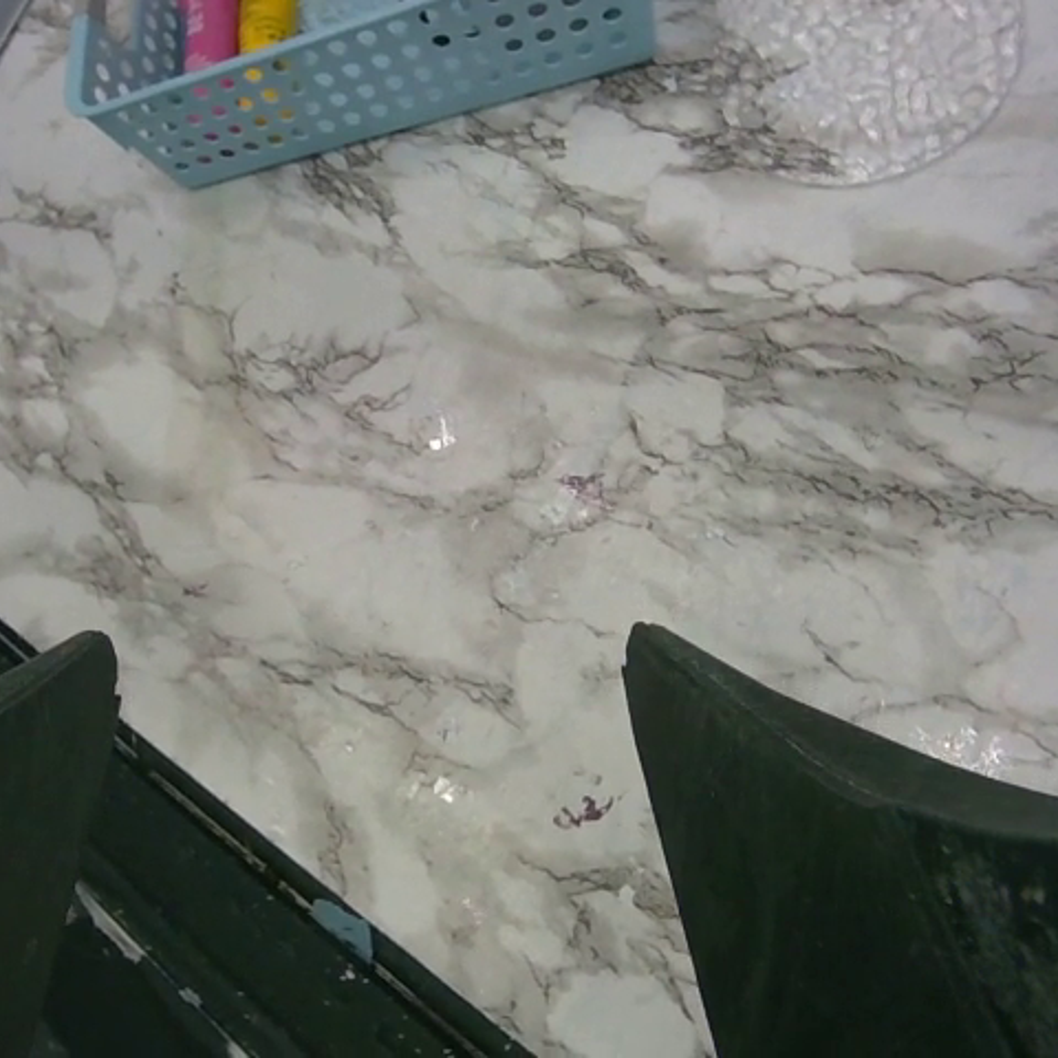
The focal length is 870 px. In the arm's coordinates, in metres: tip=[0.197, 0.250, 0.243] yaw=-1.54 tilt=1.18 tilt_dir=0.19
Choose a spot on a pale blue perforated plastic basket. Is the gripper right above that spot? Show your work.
Pale blue perforated plastic basket: pixel (424, 60)
Where the gripper would land: (602, 725)
Offset right in the picture ≈ -0.047 m
Offset up in the picture ≈ 0.300 m
Picture right, in the arm's axes = (cos(yaw), sin(yaw)) = (cos(-1.54), sin(-1.54)) = (0.031, -1.000)
Picture up, in the arm's axes = (-sin(yaw), cos(yaw)) = (1.000, 0.031)
Move = offset right × picture right + offset up × picture up = -0.047 × (0.031, -1.000) + 0.300 × (1.000, 0.031) = (0.299, 0.056) m
Goal = tip + move = (0.197, 0.250) + (0.299, 0.056) = (0.496, 0.306) m
Distance to move = √(0.299² + 0.056²) = 0.304 m
Lined up (within 0.02 m)? 0.304 ≥ 0.02, so no
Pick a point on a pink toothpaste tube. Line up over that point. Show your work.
Pink toothpaste tube: pixel (212, 42)
Where the gripper would land: (602, 725)
Offset right in the picture ≈ -0.173 m
Offset up in the picture ≈ 0.369 m
Picture right, in the arm's axes = (cos(yaw), sin(yaw)) = (cos(-1.54), sin(-1.54)) = (0.031, -1.000)
Picture up, in the arm's axes = (-sin(yaw), cos(yaw)) = (1.000, 0.031)
Move = offset right × picture right + offset up × picture up = -0.173 × (0.031, -1.000) + 0.369 × (1.000, 0.031) = (0.364, 0.184) m
Goal = tip + move = (0.197, 0.250) + (0.364, 0.184) = (0.561, 0.434) m
Distance to move = √(0.364² + 0.184²) = 0.408 m
Lined up before the move (within 0.02 m)? 0.408 ≥ 0.02, so no
